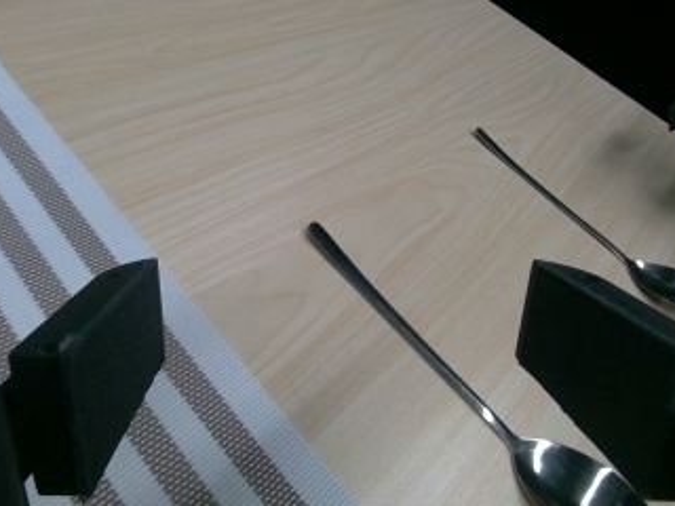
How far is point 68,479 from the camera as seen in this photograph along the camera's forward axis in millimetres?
63

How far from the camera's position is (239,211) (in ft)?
0.74

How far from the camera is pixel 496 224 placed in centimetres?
29.1

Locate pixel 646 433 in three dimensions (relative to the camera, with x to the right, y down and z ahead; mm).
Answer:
(47, 28, 73)

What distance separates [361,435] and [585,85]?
1.448 ft

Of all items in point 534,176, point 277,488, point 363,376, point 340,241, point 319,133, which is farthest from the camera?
point 534,176

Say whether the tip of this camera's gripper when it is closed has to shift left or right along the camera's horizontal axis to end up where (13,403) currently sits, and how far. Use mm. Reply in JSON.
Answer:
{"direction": "left", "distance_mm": 46}

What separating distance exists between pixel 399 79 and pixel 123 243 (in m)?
0.26

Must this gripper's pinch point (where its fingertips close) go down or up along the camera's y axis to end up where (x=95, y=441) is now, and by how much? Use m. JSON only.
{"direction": "down", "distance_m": 0.021}

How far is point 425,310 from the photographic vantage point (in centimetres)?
23.0

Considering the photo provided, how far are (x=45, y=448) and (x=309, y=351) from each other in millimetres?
137

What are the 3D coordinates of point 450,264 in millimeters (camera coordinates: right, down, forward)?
(61, 6, 255)

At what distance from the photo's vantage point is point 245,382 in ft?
0.58

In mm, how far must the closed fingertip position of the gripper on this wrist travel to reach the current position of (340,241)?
124

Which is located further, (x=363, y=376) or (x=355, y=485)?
(x=363, y=376)

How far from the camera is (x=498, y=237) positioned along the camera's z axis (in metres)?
0.28

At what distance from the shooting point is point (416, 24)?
429mm

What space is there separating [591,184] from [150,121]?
0.32 metres

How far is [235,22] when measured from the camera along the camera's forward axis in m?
0.33

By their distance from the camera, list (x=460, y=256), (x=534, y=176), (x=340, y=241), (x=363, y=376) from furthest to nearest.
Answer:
1. (x=534, y=176)
2. (x=460, y=256)
3. (x=340, y=241)
4. (x=363, y=376)

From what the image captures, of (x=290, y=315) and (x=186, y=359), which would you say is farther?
(x=290, y=315)

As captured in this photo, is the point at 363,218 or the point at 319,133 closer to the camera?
the point at 363,218

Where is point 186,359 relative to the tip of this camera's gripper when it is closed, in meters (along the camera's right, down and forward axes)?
(-0.059, 0.034, 0.059)

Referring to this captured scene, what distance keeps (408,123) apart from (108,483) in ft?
0.91

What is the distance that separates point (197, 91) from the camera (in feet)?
0.88

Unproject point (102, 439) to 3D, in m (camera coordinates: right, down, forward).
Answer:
(-0.037, 0.029, 0.068)
